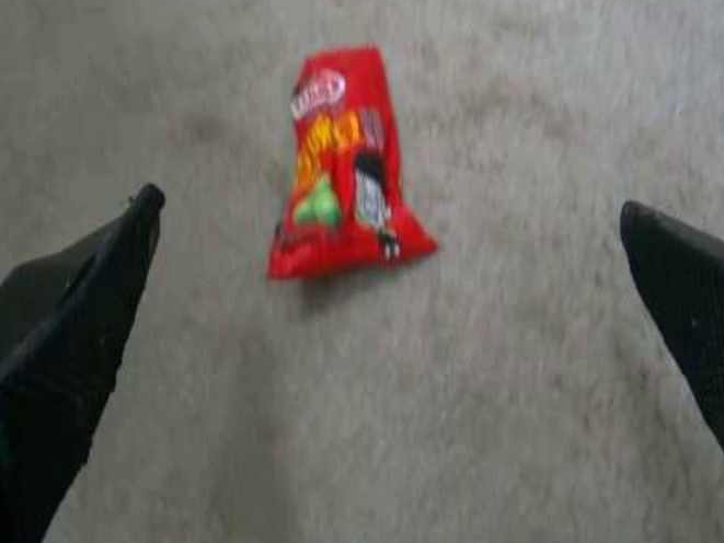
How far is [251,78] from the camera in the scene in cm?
19.9

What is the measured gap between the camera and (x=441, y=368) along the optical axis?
16.3 cm

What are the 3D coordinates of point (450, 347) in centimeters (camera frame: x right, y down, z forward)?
(2.7, 1.7, 16.5)

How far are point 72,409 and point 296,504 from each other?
75 mm

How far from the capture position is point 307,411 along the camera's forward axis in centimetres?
15.9

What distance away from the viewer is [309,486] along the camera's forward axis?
152mm

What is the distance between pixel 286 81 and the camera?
199mm

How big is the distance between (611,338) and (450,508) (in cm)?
6.4

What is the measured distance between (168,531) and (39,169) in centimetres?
10.9

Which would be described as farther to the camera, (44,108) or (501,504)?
(44,108)

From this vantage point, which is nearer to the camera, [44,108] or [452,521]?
[452,521]

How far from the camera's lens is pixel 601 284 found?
17.2 cm

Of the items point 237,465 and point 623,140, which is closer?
point 237,465

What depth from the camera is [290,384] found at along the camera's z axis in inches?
6.35

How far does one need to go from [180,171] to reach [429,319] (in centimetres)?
9.4

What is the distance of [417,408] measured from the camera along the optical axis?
159mm

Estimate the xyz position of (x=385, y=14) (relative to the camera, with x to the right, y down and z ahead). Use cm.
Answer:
(0.9, -7.8, 21.2)

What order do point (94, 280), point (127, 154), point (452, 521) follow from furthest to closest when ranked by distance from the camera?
1. point (127, 154)
2. point (452, 521)
3. point (94, 280)

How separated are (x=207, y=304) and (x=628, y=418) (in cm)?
12.8

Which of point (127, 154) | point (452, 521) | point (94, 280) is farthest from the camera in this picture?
point (127, 154)

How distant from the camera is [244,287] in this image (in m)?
0.171

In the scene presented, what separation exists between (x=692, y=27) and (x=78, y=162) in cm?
23.8

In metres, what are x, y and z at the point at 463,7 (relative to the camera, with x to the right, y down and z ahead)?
(0.041, -0.081, 0.214)
